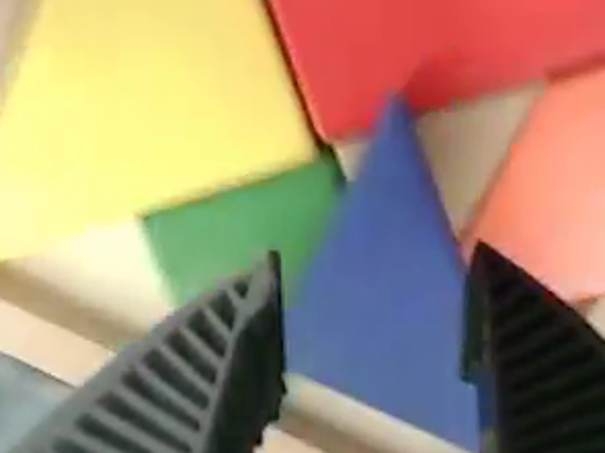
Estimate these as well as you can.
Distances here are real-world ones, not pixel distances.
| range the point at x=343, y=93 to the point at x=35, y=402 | 8.4 cm. |
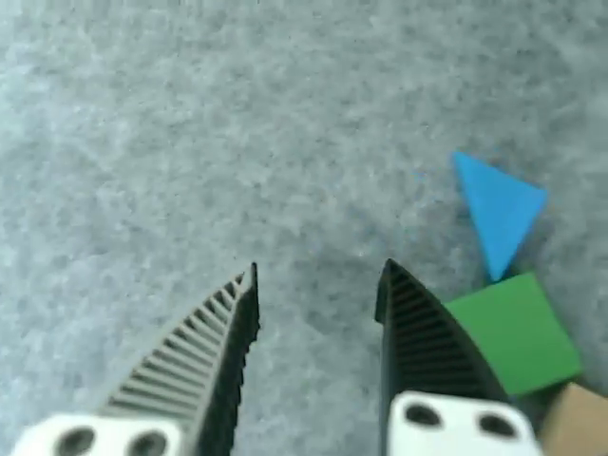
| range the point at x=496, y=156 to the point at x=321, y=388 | 10.2 cm. |
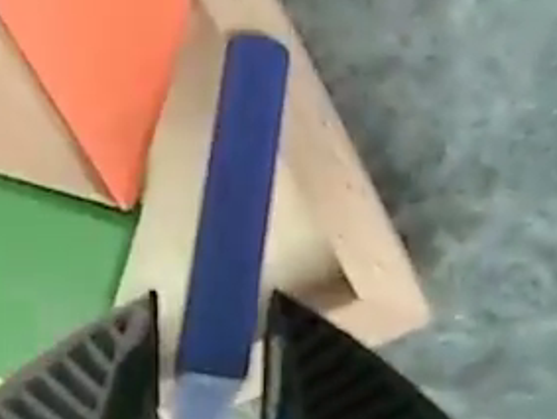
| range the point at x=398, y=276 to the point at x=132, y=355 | 4.8 cm. |
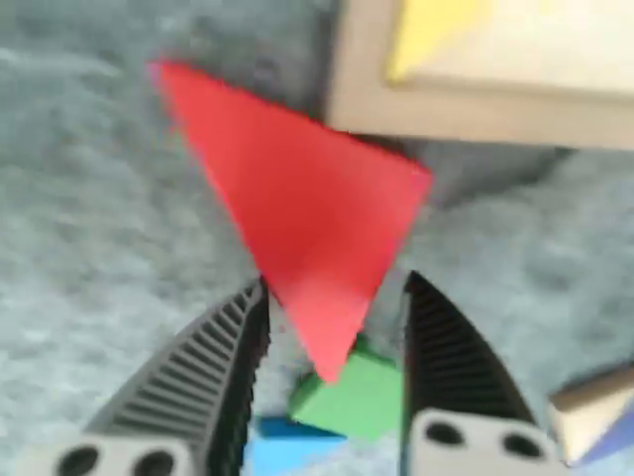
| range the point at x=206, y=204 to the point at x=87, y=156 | 2.8 cm. |
